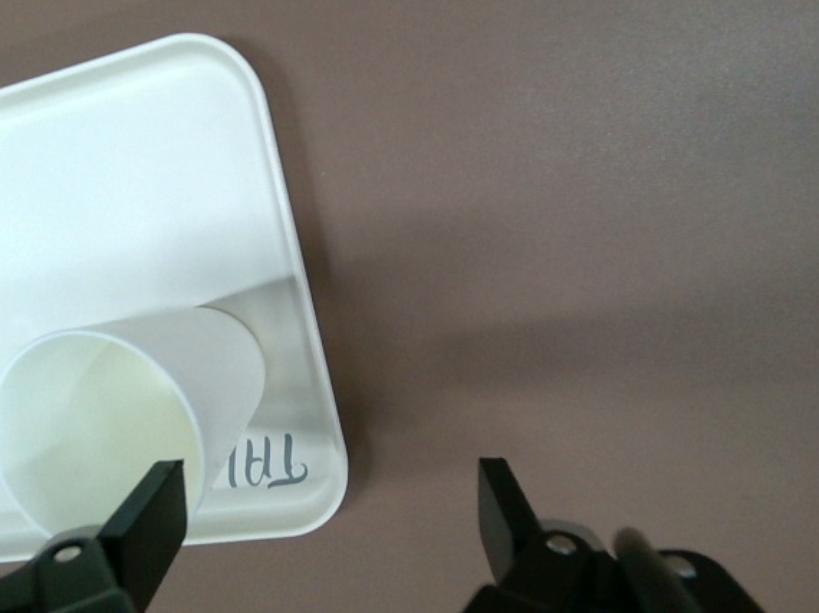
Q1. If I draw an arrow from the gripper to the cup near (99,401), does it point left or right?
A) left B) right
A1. A)

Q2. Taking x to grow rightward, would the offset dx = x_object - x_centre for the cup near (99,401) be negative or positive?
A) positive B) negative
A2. B)

